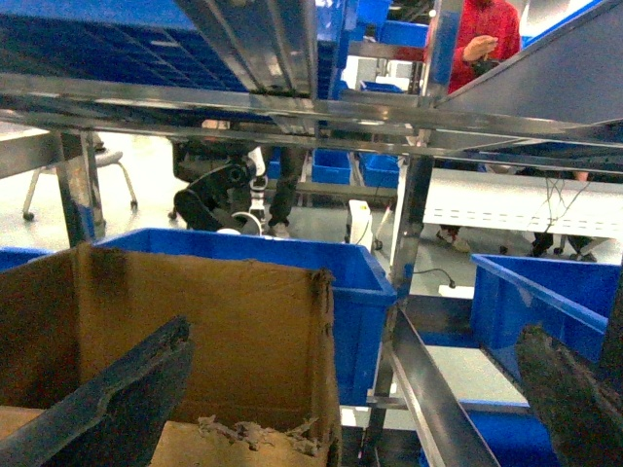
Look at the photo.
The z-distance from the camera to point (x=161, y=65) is 0.359 m.
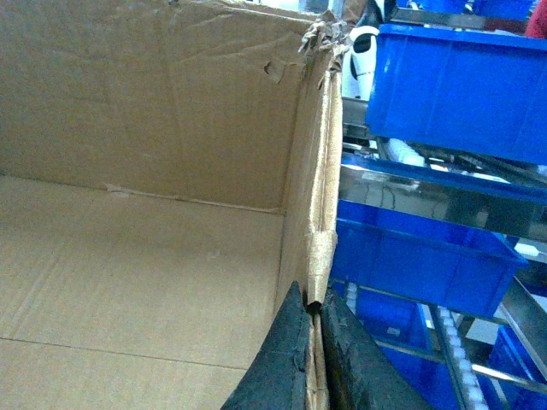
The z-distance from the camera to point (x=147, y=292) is 0.274 m.
